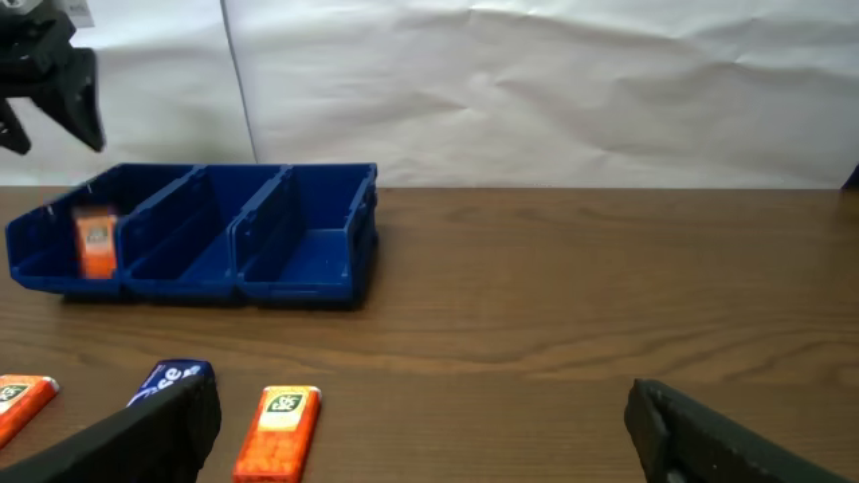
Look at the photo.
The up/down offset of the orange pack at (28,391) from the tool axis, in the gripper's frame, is 15 cm down.
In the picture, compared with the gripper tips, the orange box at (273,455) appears lower.
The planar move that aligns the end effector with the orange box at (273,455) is 9 cm left and 15 cm down.
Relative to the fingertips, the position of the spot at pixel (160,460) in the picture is lower.
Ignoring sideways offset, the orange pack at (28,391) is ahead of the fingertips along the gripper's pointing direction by 13 cm.
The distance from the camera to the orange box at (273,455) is 25 cm.
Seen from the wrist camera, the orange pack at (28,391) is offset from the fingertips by 27 cm left.
